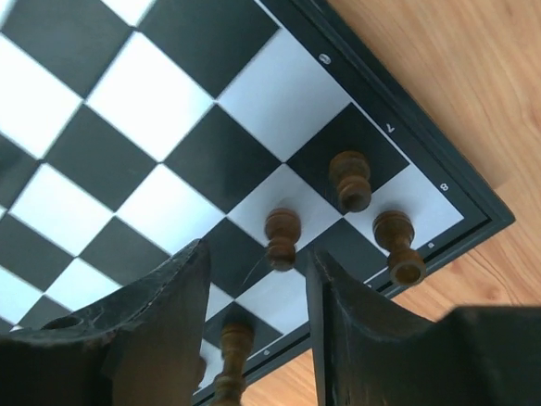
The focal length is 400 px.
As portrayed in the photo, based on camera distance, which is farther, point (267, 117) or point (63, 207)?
point (63, 207)

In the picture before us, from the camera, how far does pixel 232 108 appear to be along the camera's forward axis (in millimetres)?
149

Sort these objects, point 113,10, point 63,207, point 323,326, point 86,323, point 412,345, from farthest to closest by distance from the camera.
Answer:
point 63,207 → point 113,10 → point 323,326 → point 86,323 → point 412,345

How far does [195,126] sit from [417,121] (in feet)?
0.27

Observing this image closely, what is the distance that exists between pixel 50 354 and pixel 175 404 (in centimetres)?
6.4

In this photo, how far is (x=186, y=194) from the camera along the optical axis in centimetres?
16.9

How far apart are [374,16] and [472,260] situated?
0.13 m

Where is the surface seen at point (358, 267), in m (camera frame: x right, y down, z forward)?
(0.041, 0.030, 0.184)

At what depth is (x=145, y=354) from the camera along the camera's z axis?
0.257 feet

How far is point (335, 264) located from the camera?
114mm

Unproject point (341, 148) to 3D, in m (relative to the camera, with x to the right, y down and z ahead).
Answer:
(0.028, -0.021, 0.154)

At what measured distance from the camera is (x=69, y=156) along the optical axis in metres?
0.16

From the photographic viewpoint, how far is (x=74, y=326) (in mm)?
72

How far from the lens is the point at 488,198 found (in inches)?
6.27

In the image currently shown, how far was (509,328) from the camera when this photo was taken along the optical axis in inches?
1.27

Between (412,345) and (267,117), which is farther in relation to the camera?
(267,117)

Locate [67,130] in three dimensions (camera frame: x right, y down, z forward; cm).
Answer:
(-8.1, -2.9, 15.7)

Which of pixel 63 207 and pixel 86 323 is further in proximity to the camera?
pixel 63 207

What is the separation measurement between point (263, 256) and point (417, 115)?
8.9 cm

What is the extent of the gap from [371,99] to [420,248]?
73 millimetres

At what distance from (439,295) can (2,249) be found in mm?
226

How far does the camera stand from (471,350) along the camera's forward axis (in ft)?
0.11

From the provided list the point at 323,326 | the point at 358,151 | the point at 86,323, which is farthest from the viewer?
the point at 358,151
